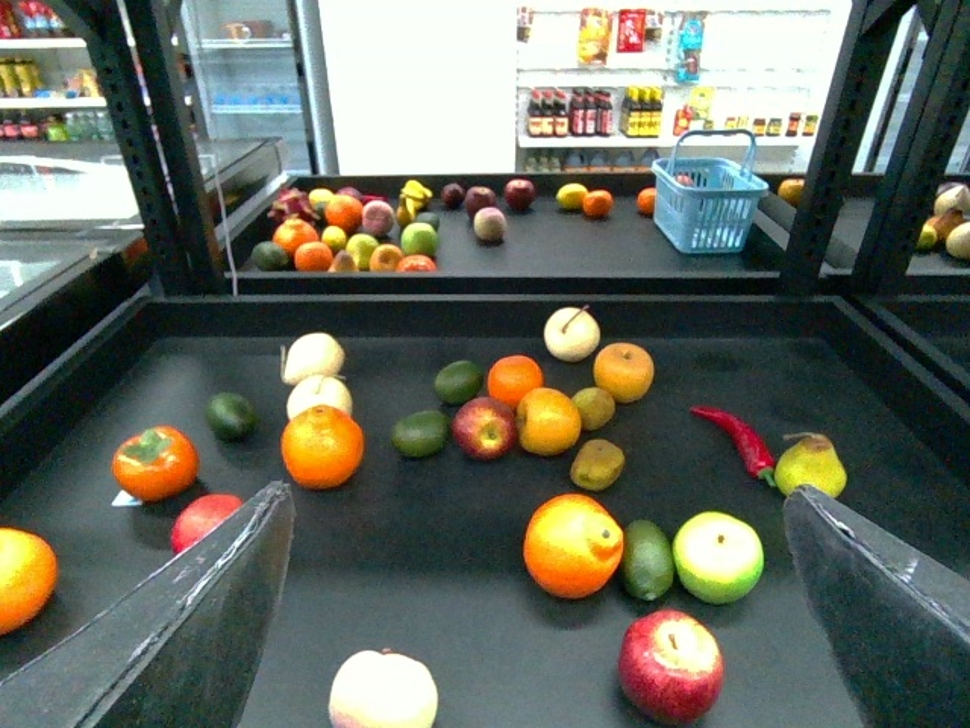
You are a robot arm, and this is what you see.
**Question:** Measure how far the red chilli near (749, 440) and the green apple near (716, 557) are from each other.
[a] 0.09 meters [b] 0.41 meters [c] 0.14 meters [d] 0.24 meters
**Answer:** [d]

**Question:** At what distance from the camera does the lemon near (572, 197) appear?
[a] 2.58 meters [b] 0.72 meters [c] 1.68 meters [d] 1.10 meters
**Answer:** [c]

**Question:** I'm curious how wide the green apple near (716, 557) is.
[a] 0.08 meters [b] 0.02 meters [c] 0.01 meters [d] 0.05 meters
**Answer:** [a]

